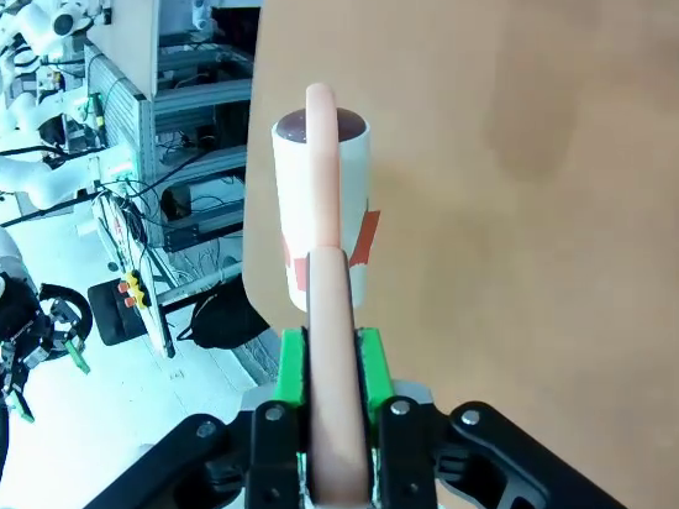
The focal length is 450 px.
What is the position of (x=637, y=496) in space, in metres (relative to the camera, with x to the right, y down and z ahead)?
(0.245, 0.198, 0.270)

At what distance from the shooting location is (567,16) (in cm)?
22.5

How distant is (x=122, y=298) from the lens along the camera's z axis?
2.64 meters

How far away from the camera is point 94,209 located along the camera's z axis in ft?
7.70

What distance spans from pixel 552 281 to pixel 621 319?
0.192 feet

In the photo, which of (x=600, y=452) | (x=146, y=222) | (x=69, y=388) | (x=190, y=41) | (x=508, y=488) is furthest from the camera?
(x=69, y=388)

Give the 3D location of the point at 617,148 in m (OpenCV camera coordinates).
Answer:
(0.170, -0.064, 0.231)

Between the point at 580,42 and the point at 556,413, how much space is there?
0.912ft

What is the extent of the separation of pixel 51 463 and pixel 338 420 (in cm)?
302.5

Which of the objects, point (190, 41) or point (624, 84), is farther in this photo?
point (190, 41)

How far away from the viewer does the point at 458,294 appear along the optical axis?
372 millimetres

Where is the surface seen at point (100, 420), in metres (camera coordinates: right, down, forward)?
(-1.544, 1.072, 2.477)

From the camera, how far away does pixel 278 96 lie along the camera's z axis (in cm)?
48.0

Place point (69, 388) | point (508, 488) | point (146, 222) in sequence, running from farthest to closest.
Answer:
point (69, 388)
point (146, 222)
point (508, 488)

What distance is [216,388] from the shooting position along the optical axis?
287.8 centimetres

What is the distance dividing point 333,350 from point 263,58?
43.4cm

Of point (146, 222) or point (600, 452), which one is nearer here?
point (600, 452)

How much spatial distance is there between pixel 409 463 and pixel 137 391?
9.976ft

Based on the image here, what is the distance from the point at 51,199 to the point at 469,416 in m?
1.54

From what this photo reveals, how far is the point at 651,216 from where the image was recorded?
0.742ft

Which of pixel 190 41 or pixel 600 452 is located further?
pixel 190 41

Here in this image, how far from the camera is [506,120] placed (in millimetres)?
286

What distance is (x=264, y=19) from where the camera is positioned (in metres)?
0.45
